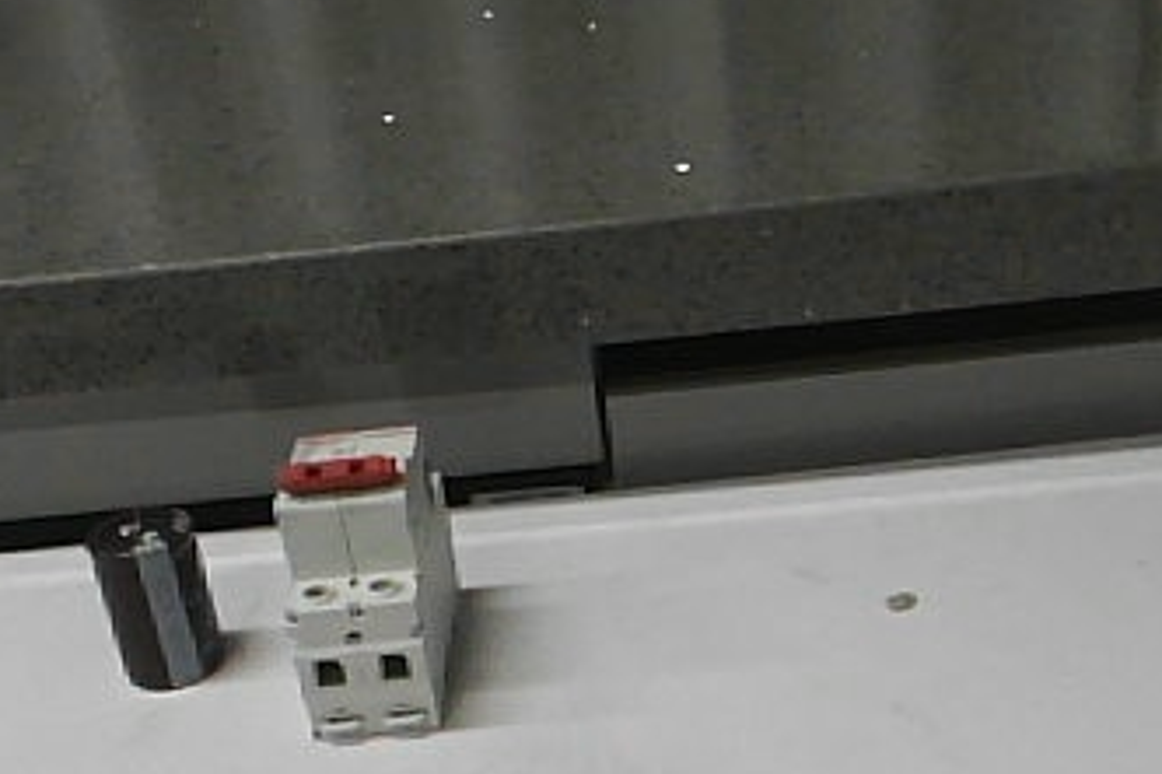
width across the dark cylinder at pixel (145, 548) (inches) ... 1.1
